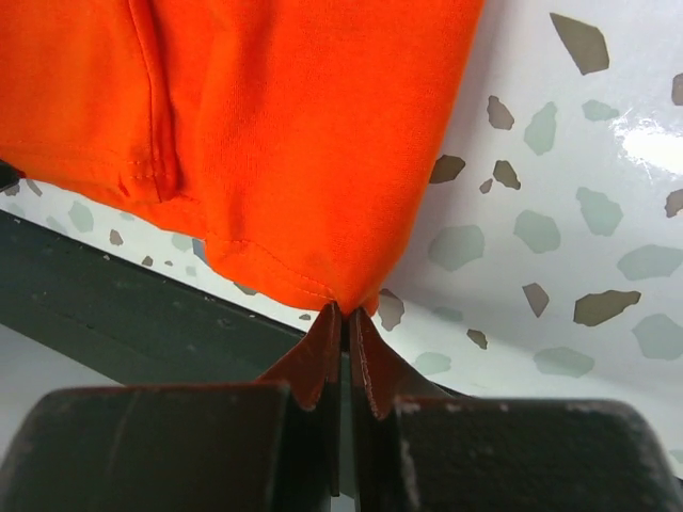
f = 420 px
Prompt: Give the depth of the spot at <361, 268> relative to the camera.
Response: 13.7 cm

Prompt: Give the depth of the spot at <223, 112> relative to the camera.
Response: 13.1 cm

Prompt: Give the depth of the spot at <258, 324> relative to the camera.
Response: 20.2 cm

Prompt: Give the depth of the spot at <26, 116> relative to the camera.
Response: 17.5 cm

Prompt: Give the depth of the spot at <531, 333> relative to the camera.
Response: 14.8 cm

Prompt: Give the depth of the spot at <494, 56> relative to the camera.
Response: 10.9 cm

